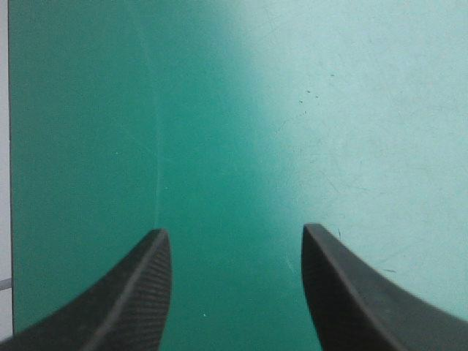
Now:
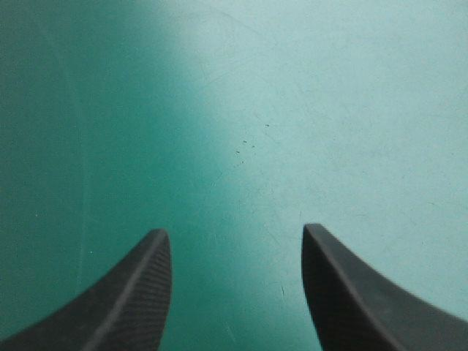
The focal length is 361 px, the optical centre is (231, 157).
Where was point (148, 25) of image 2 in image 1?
out of view
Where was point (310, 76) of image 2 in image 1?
[380, 23]
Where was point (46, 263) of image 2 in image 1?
[127, 195]
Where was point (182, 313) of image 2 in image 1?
[246, 245]
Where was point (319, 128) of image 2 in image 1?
[386, 79]
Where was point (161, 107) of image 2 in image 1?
[225, 54]
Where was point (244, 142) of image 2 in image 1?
[308, 91]
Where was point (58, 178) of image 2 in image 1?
[133, 120]
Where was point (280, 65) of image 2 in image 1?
[349, 10]
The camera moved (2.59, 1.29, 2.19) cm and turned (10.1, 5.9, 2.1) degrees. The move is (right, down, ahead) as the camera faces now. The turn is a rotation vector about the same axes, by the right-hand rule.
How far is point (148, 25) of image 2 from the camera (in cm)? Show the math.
Match in image 1: out of view, so can't triangulate
Estimated depth ≈ 46.1 cm
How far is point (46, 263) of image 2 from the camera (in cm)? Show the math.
Match in image 1: (127, 195)
Lens distortion: small
With the camera's turn undone = (127, 195) rotated by (-10.1, -5.9, -2.1) degrees = (83, 269)
Parallax in x = 83 - 46 = 37 px
Pixels from centre = 83 - 231 = -148 px
Depth = (focal length * move right - pixels from centre * move ahead) / parallax = (361 * 2.59 - (-148) * 2.19) / 37 = (934.99 - (-324.12)) / 37 = 1259.11 / 37 = 34.0 cm
